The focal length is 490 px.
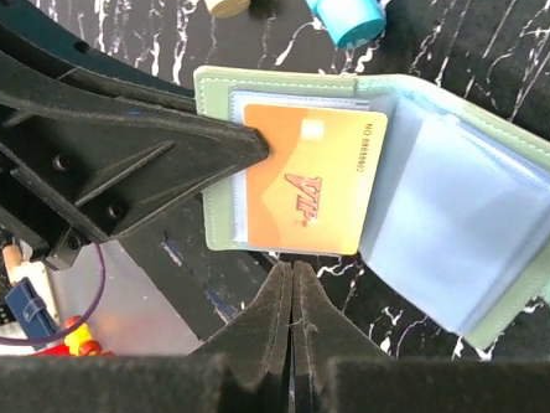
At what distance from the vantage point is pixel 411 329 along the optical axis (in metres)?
0.25

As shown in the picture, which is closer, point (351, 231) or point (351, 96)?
point (351, 96)

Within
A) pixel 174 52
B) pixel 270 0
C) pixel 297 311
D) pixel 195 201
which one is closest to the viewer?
pixel 297 311

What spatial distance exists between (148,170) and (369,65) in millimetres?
119

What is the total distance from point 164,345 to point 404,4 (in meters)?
0.40

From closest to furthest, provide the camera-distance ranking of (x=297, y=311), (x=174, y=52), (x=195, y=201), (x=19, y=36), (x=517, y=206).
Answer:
(x=297, y=311), (x=517, y=206), (x=19, y=36), (x=174, y=52), (x=195, y=201)

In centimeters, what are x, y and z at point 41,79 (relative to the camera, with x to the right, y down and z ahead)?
(-8.4, -4.6, 17.9)

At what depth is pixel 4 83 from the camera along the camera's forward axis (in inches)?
6.73

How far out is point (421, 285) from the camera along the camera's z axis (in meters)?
0.21

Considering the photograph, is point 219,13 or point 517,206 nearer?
point 517,206

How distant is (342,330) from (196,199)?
312 mm

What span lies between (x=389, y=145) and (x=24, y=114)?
0.451 feet

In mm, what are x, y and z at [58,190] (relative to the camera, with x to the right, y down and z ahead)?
(-86, -6, 196)

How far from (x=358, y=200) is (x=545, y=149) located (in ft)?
0.24

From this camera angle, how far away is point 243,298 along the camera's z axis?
14.59 inches

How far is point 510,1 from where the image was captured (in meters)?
0.18

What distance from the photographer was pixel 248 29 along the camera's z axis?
0.30 m

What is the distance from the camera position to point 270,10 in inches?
11.21

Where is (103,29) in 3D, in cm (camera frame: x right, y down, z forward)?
(-15.8, -16.4, 45.6)

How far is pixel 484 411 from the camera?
0.03 m

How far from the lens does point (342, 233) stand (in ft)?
0.70

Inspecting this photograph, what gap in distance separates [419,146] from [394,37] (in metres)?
0.07

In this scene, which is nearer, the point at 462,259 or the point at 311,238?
the point at 462,259
